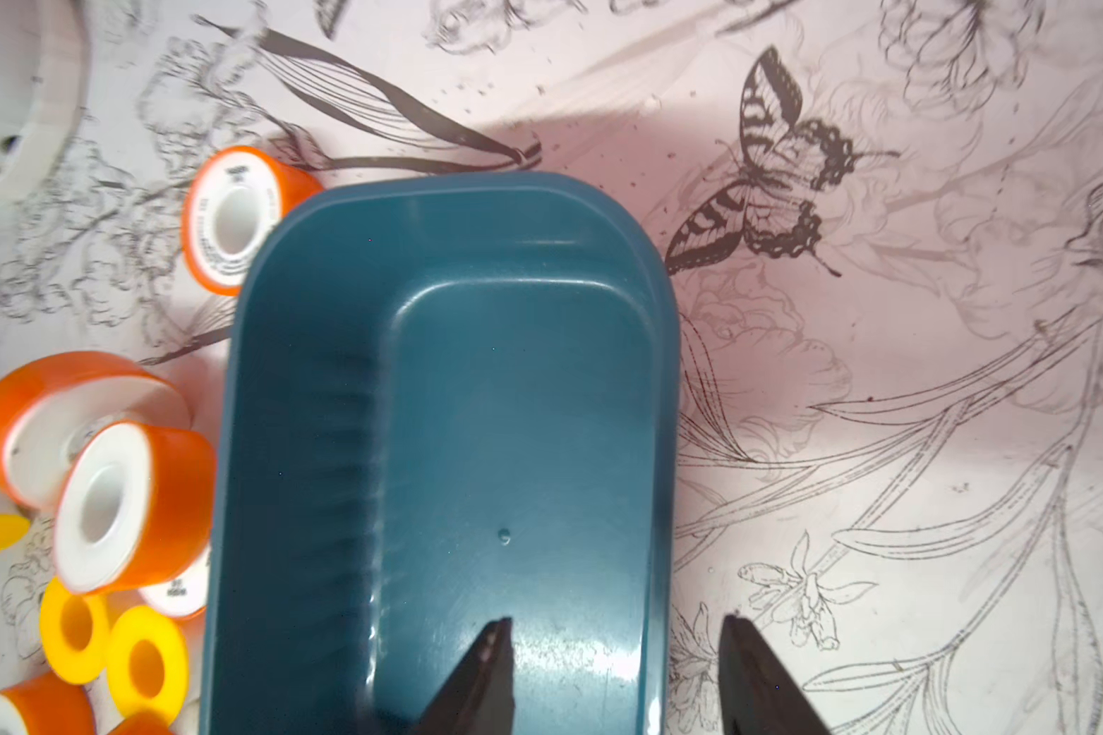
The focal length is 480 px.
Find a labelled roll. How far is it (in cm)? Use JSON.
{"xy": [244, 194], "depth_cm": 23.8}
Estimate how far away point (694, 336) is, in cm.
19.4
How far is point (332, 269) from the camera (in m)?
0.19
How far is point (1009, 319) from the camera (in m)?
0.16
